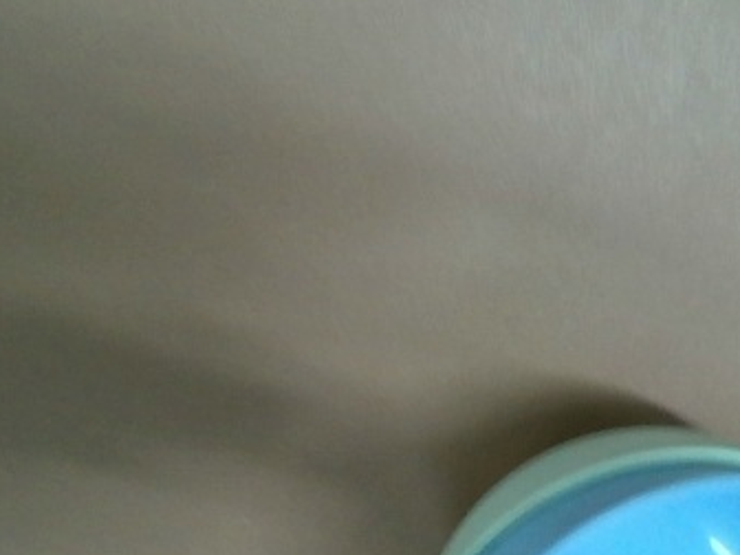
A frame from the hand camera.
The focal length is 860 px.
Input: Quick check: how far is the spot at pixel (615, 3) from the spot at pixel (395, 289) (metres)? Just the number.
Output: 0.098
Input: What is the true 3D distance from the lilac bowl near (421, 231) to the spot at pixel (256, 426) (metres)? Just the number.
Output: Not in the image.
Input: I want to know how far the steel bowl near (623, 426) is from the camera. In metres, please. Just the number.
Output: Not in the image.
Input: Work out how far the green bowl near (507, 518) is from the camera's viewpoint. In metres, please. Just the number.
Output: 0.209
